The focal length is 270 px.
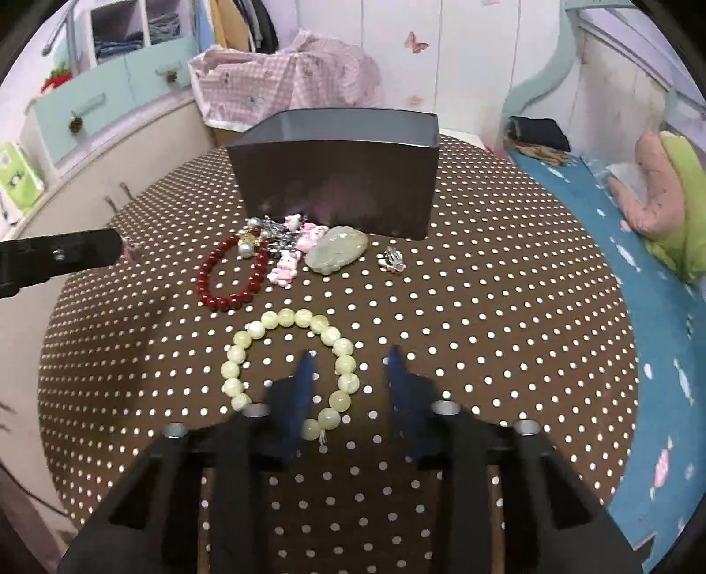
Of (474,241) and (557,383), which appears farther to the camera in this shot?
(474,241)

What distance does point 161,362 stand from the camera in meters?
0.13

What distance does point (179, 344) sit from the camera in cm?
14.0

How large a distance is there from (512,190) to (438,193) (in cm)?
9.2

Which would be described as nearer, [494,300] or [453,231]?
[494,300]

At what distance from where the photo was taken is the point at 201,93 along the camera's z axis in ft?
2.32

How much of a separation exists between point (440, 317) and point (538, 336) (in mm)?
63

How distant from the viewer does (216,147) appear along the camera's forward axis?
924mm

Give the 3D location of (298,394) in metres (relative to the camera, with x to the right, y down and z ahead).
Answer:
(-0.017, 0.034, 0.089)

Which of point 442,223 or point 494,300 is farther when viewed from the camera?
point 442,223

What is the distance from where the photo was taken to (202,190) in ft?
0.86

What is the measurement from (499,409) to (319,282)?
12.3cm

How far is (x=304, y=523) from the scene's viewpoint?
0.271ft

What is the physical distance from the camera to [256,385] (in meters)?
0.12

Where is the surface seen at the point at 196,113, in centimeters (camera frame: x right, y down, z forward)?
(-58.3, -69.0, 75.5)

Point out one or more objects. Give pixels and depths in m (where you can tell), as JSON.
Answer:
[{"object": "blue bed", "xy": [639, 287]}, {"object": "pale green bead bracelet", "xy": [286, 367]}, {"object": "jade pendant", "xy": [338, 249], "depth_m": 0.169}, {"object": "grey metal box", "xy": [339, 176], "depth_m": 0.161}, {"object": "small silver clip", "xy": [390, 260], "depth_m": 0.163}]

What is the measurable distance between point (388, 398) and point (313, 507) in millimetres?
61

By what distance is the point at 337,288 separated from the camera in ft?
0.53
